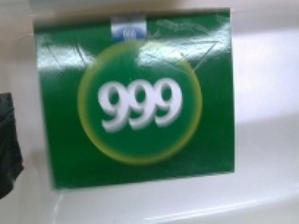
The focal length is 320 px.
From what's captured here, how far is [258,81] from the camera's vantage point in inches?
9.16

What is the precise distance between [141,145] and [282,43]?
0.15m

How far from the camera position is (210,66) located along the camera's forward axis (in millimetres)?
135

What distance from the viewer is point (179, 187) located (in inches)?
9.62

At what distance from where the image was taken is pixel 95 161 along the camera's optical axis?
13.9 cm

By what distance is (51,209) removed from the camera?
0.759ft

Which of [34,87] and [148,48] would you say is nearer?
[148,48]

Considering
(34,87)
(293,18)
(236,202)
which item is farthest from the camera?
(236,202)

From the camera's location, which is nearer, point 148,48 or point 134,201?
point 148,48

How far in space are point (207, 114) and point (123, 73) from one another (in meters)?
0.04

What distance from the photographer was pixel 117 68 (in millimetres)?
130

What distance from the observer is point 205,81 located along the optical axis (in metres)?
0.14

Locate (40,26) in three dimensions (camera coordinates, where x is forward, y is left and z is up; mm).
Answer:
(123, 43, 34)

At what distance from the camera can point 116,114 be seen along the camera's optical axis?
13.5 centimetres

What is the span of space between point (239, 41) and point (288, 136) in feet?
0.28

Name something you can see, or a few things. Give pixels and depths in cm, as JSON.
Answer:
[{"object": "green carton", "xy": [138, 101], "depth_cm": 13.5}]

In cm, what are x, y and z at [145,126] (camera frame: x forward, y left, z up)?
(13.8, 0.2, -0.6)

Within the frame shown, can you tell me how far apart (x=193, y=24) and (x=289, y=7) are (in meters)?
0.13
